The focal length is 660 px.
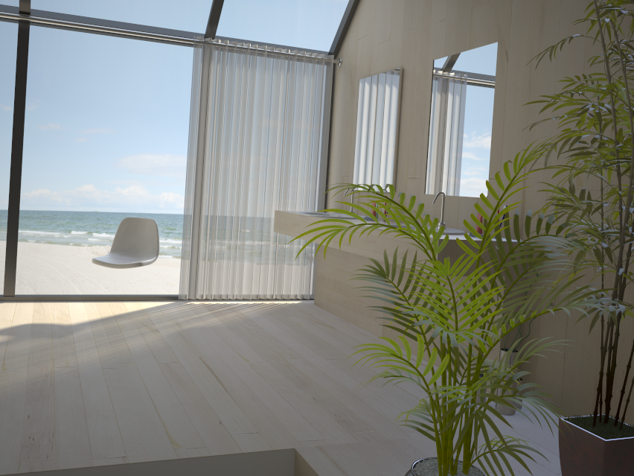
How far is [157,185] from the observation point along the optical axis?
15071mm

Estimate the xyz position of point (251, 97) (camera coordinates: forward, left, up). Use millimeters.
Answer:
(5270, 527, 1140)

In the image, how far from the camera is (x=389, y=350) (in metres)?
1.76

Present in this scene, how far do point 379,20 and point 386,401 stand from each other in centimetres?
297

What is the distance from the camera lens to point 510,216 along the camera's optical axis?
348cm

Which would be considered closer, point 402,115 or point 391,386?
point 391,386

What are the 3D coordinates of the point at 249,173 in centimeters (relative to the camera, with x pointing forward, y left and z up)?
(530, 55, 52)

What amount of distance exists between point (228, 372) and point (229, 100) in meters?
2.52

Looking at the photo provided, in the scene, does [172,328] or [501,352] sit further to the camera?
[172,328]

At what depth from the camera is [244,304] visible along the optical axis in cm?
536

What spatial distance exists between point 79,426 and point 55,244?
1291 centimetres

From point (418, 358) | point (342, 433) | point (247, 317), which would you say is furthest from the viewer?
point (247, 317)

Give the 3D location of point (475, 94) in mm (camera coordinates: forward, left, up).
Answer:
(3779, -917, 825)

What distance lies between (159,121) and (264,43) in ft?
33.2

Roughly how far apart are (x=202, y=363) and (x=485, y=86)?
2.19 meters

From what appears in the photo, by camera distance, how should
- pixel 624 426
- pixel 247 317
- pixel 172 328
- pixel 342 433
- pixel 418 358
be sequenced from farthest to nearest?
pixel 247 317, pixel 172 328, pixel 342 433, pixel 624 426, pixel 418 358

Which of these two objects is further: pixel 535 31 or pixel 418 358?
pixel 535 31

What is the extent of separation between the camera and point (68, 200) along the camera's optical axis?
14.5 meters

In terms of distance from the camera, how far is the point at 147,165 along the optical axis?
15.0 metres

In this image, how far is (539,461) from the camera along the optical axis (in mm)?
2572

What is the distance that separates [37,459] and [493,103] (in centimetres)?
279

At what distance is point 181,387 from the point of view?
3.14m

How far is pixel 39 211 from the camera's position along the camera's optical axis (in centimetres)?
1433
